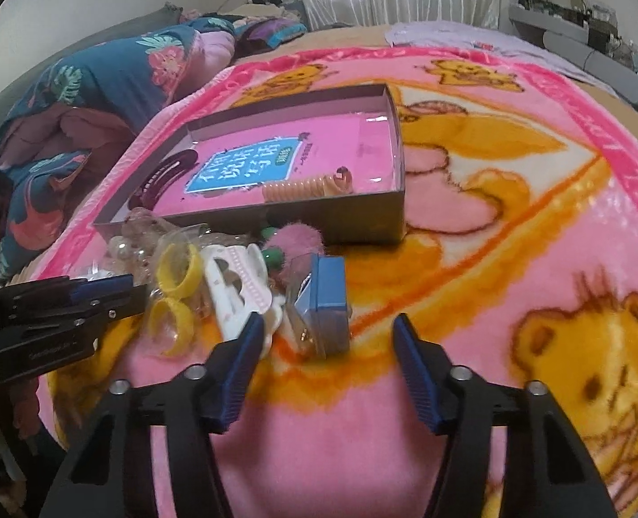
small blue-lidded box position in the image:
(x=329, y=301)
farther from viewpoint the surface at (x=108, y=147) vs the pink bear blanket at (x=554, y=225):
the surface at (x=108, y=147)
